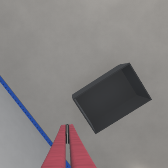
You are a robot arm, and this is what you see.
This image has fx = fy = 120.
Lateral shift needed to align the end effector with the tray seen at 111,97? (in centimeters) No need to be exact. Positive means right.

9

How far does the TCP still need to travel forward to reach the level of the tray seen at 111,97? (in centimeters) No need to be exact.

12

